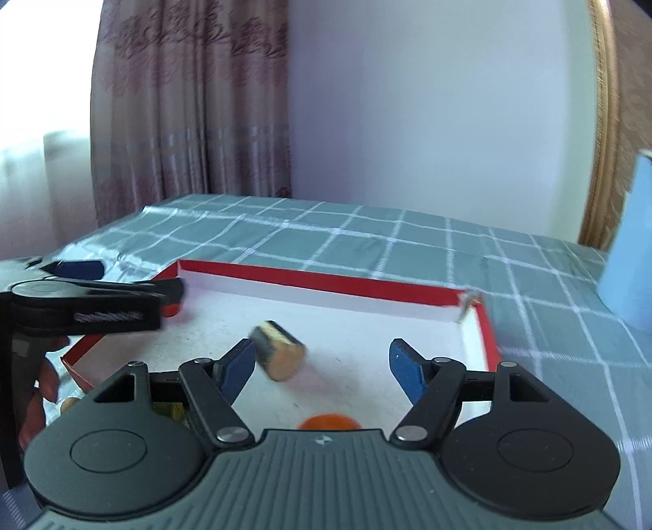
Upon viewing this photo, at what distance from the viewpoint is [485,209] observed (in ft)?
3.189

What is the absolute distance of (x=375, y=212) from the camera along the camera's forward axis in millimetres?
608

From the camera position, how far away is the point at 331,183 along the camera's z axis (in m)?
1.317

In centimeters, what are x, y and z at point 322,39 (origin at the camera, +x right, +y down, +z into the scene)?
(-1.0, -100.2, 102.9)

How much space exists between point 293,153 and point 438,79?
75.4 centimetres

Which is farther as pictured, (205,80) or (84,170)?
(205,80)

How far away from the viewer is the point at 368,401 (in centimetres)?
20.7

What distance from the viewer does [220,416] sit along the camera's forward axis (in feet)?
0.204

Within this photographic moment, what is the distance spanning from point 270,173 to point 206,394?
1.431 metres

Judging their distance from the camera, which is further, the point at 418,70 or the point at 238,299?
the point at 418,70

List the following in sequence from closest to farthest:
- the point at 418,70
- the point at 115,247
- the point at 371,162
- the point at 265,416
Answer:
the point at 265,416, the point at 115,247, the point at 418,70, the point at 371,162

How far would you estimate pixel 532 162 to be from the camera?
0.801m

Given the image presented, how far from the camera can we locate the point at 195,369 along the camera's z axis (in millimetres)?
84

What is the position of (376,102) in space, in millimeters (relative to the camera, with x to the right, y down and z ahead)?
(204, -660, 1045)

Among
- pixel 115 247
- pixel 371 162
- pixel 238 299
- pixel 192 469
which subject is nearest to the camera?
pixel 192 469

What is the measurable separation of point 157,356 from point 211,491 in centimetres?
24.2

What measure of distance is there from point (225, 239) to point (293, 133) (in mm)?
1031

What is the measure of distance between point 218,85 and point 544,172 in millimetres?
1192

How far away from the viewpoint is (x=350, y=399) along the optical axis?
0.688 ft

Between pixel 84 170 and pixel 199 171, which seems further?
pixel 199 171

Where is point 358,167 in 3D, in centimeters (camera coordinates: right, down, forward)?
(14.1, -43.4, 120.9)

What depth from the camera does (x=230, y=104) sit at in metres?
0.999

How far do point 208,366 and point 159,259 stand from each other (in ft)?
1.278
